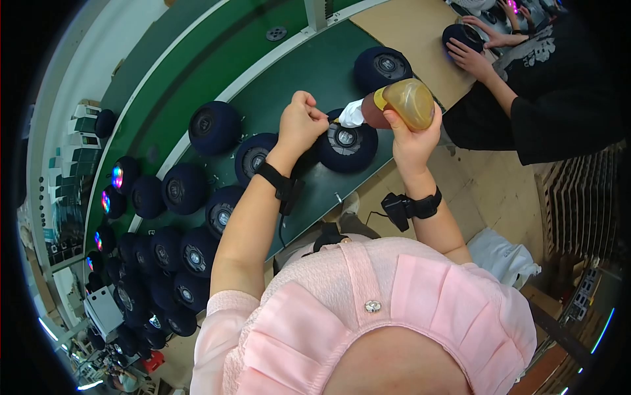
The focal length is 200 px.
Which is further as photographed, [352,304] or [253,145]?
[253,145]

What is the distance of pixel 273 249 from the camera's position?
0.485m

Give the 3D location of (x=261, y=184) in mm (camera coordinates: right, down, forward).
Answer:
(-94, -22, 290)

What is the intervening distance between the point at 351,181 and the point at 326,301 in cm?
33.6

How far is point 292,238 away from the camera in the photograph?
0.486 metres

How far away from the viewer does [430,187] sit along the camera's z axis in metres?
0.289

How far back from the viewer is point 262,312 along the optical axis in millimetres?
151

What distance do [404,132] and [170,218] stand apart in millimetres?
663

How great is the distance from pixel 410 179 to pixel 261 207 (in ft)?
0.744

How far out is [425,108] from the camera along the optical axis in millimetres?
210

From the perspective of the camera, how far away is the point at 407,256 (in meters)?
0.202

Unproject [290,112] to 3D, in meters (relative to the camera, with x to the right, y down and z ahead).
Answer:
(-0.055, -0.142, 0.304)

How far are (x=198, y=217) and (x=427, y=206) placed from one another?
55.6 centimetres

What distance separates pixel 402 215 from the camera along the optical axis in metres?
0.326

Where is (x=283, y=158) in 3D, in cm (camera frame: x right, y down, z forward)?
(-6.2, -6.3, 29.9)

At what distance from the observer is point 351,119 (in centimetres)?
30.5

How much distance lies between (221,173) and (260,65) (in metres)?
0.312

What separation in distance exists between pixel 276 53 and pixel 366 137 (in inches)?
13.82

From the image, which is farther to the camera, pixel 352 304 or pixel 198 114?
pixel 198 114

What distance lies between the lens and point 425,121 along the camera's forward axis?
0.215 m
